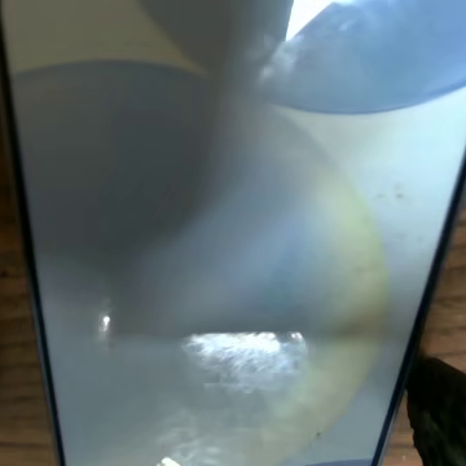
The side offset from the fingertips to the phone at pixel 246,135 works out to 0.4 in right.
